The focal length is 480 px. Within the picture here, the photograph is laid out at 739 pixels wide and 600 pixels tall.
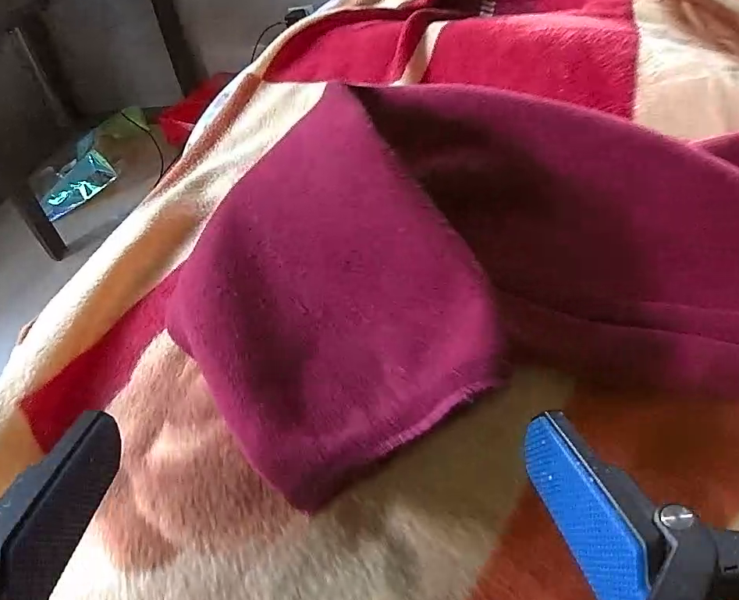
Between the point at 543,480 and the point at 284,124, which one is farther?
the point at 284,124

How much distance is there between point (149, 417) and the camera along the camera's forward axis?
0.153 m

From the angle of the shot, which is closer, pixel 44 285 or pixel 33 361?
pixel 33 361

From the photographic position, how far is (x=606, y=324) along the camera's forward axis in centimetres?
13.9

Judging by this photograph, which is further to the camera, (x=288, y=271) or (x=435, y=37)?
(x=435, y=37)

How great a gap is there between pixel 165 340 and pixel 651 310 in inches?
7.02

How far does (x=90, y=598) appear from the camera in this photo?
0.350 ft

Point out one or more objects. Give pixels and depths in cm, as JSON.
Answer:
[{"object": "dark wooden table", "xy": [29, 5], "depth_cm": 83.2}]

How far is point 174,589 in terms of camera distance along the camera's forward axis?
0.365 feet

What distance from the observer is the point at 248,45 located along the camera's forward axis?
137.5 centimetres

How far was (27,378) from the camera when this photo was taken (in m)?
0.158

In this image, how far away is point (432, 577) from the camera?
4.49 inches

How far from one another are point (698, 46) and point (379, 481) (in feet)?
0.979

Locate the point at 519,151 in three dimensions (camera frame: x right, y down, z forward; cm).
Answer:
(5.7, -5.5, 16.8)

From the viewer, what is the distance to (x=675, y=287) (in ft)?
0.476

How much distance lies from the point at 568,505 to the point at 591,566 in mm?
16

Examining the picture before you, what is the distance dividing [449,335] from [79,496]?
0.093 metres

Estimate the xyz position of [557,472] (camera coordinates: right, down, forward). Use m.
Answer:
(0.042, 0.038, 0.096)
